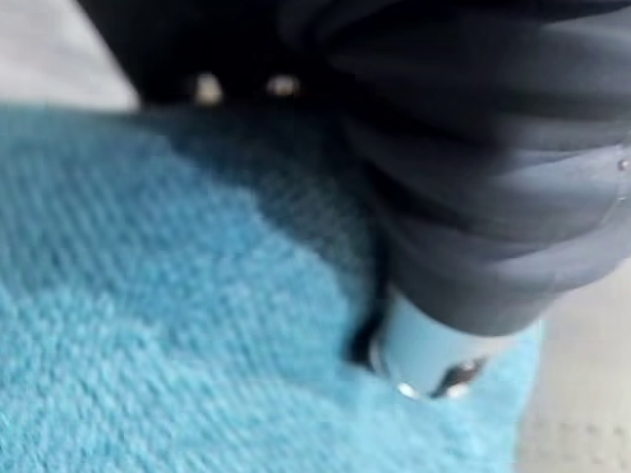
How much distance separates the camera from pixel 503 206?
0.256ft

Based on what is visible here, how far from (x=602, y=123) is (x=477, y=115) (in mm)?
20

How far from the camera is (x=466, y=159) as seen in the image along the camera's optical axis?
7.8cm

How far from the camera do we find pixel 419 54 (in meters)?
0.075

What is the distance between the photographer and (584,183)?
76 millimetres

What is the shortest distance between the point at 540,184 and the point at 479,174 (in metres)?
0.011

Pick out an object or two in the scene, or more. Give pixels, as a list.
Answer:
- fabric (142,379)

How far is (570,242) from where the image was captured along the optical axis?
0.278 feet

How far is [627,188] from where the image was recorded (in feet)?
0.252

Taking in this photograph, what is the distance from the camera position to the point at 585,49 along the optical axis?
0.063 metres

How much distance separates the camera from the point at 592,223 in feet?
0.265

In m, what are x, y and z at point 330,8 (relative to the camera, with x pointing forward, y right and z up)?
(0.081, 0.003, 0.044)

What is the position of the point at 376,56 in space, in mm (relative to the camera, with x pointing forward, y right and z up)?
(80, 12, 34)
